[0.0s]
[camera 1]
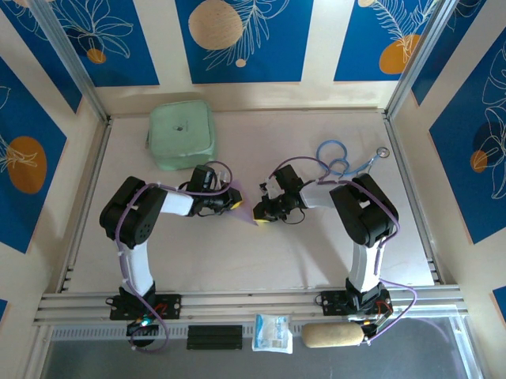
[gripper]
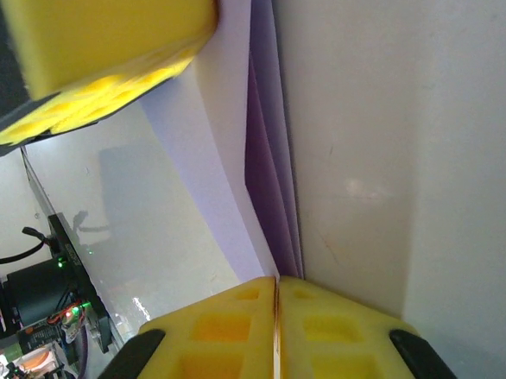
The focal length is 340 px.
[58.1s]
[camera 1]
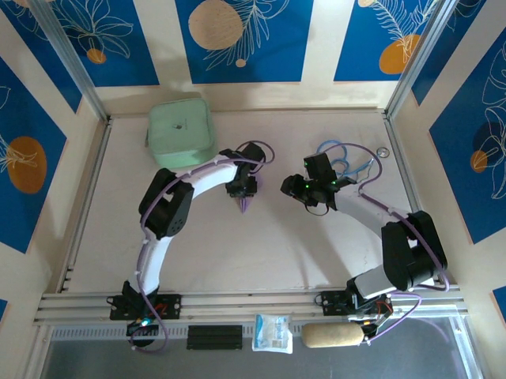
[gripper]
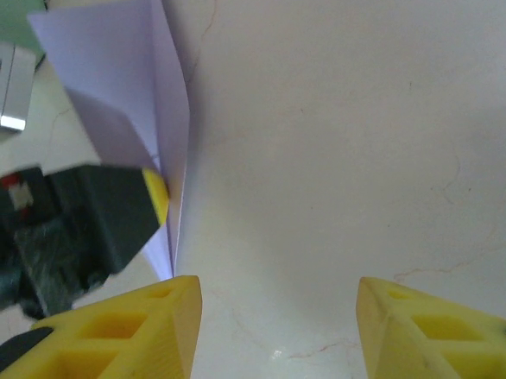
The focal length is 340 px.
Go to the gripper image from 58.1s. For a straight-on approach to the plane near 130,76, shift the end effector 11 centimetres to the left and 2 centimetres up.
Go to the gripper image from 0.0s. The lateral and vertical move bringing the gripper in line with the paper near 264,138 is 0 centimetres to the left and 4 centimetres up.
